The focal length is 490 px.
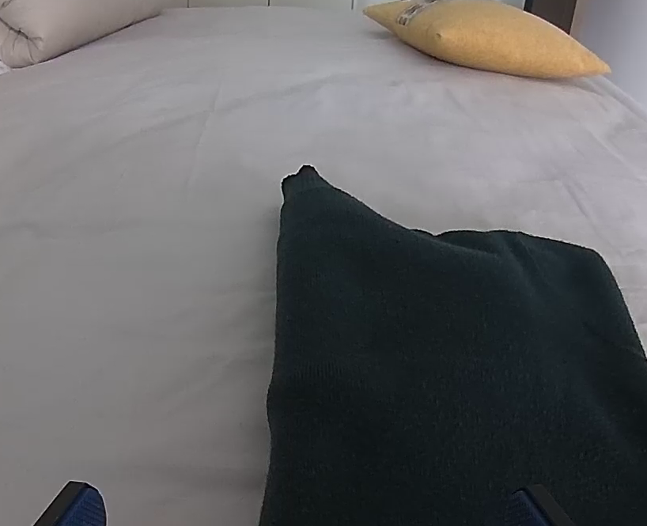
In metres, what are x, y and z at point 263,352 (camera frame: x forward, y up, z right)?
(0.292, -0.054, -0.036)

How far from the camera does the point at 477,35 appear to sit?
765mm

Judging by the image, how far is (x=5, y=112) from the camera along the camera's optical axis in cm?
67.9

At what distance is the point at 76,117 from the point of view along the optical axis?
629mm

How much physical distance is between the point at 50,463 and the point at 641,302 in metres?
0.420

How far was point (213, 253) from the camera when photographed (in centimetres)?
37.1

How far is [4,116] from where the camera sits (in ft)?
2.173

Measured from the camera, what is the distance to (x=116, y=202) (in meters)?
0.434

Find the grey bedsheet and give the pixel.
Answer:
[43, 282]

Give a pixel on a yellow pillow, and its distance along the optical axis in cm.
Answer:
[484,35], 76.5 cm

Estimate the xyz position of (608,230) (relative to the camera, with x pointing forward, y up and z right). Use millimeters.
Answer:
(404, 41, 267)

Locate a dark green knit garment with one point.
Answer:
[459,407]

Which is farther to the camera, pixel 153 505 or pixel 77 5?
pixel 77 5

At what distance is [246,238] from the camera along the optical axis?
387 mm

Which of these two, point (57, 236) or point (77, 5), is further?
point (77, 5)

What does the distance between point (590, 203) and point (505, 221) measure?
12.9 centimetres

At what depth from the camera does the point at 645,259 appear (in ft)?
1.227

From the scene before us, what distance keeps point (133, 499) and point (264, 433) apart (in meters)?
0.078

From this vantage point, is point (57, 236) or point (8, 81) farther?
point (8, 81)

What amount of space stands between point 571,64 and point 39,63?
3.680 feet
